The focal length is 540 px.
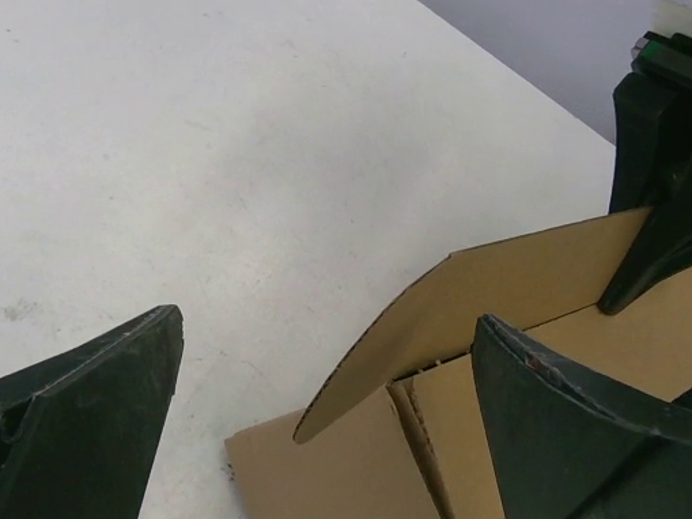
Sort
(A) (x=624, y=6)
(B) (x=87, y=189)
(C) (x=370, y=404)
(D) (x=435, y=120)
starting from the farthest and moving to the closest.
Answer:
(A) (x=624, y=6) → (D) (x=435, y=120) → (B) (x=87, y=189) → (C) (x=370, y=404)

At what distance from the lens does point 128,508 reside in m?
0.12

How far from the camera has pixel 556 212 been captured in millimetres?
620

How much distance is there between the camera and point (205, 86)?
0.50 m

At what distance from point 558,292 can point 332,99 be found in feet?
1.30

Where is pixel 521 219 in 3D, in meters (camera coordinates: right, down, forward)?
(0.193, -0.044, 0.588)

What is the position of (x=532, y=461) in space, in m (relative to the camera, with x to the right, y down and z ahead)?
(0.035, 0.038, 0.101)

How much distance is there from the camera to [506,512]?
116 mm

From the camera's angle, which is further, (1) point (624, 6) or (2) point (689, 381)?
(1) point (624, 6)

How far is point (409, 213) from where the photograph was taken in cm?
52.5

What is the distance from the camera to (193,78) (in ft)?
1.63

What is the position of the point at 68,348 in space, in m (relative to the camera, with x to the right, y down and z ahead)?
(-0.180, 0.058, 0.344)

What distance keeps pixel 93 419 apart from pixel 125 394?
0.01 meters

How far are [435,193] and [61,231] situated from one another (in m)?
0.35

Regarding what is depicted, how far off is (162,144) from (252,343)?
0.614ft

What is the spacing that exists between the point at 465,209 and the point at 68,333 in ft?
1.27

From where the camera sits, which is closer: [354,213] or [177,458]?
[177,458]

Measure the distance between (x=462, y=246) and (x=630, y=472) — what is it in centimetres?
47.5

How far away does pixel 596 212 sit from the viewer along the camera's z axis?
652 mm

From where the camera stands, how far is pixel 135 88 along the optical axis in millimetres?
464

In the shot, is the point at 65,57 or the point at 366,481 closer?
the point at 366,481

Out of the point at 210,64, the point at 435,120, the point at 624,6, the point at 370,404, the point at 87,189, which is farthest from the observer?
the point at 624,6

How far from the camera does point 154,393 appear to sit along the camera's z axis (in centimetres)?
12.9
